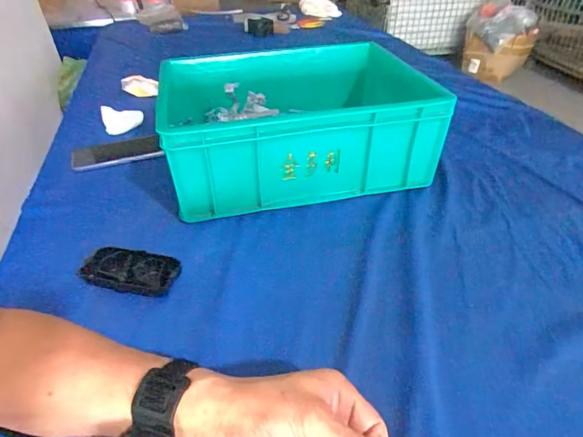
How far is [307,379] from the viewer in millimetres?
287

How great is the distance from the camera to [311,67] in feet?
2.47

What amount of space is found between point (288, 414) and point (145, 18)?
68.20 inches

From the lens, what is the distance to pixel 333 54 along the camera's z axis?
74.6 cm

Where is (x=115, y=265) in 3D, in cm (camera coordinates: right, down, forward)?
(-21.2, 5.6, 46.2)

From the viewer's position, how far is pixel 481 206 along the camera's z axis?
580mm

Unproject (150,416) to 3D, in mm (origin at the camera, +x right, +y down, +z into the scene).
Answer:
(-102, 143, 279)

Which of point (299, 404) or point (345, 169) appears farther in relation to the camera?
point (345, 169)

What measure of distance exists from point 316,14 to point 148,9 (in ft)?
2.32

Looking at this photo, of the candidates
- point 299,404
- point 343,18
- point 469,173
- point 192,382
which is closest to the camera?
point 299,404

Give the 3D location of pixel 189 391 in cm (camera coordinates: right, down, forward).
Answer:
(-7.6, 12.8, 28.5)

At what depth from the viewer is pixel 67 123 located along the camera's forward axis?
1.34m

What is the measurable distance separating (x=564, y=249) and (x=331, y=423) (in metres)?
0.41

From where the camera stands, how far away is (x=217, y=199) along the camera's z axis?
1.794 feet

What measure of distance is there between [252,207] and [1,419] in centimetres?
36.0

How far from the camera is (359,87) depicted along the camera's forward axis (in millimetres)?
773

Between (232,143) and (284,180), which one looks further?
(284,180)

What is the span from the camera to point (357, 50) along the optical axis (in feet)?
2.46

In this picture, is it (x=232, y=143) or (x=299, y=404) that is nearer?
(x=299, y=404)

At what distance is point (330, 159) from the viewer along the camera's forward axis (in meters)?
0.55

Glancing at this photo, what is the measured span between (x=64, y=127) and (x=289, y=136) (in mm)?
1145

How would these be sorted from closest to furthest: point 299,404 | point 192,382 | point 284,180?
point 299,404 → point 192,382 → point 284,180

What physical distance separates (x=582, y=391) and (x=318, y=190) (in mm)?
376
